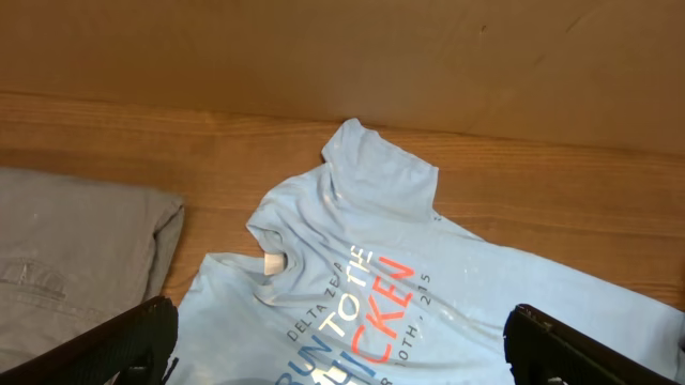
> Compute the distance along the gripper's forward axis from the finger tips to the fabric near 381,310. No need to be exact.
30 centimeters.
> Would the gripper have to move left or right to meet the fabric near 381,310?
Right.
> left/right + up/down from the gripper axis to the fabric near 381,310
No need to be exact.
Right by 5 centimeters, then down by 30 centimeters.
